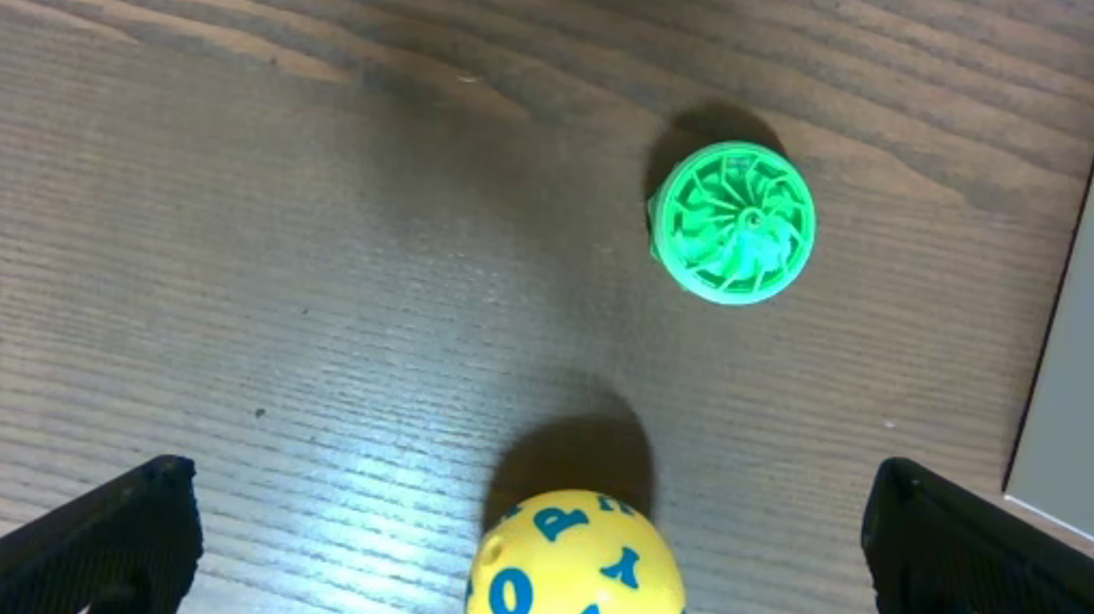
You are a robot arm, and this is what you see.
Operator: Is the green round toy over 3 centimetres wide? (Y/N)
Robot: Y
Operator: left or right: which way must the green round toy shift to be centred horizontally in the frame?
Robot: left
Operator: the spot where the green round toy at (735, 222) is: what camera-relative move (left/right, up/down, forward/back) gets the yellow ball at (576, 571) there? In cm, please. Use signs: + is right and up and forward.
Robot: [+5.3, +9.5, +3.2]
